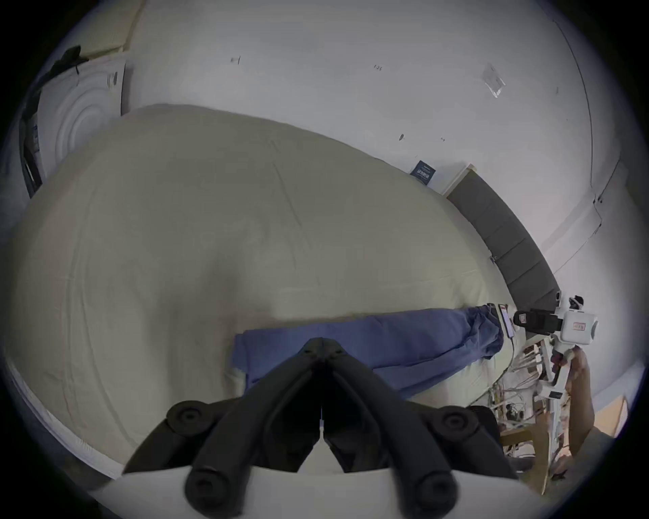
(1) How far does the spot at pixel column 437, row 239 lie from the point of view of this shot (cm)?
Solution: Maybe 61.5cm.
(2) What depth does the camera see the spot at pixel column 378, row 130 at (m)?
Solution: I'd estimate 0.882m.
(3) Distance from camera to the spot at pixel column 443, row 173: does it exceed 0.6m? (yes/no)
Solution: Yes
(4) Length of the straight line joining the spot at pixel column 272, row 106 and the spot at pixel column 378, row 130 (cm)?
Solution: It comes to 57.5cm.
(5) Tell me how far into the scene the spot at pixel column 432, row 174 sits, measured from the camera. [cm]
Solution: It's 114.5cm away.
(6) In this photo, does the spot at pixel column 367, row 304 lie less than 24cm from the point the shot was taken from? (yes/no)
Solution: No
